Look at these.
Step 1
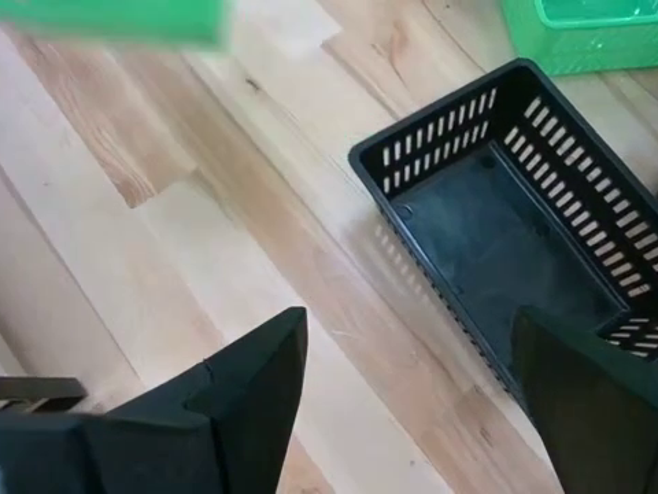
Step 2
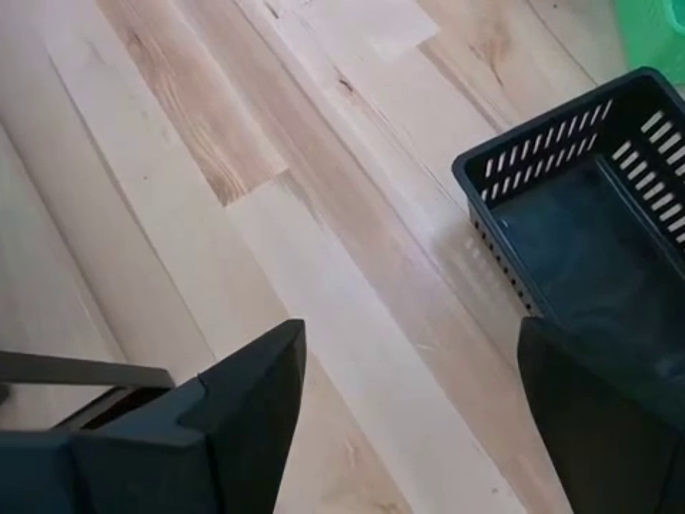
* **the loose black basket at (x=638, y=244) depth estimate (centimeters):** 23.5
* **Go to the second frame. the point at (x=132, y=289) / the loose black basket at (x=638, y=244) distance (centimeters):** 27.4
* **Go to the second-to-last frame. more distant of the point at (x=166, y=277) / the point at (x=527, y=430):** point at (x=166, y=277)
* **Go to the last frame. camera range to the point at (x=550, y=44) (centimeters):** 28.1
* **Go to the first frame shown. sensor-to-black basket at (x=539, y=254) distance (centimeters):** 24.0
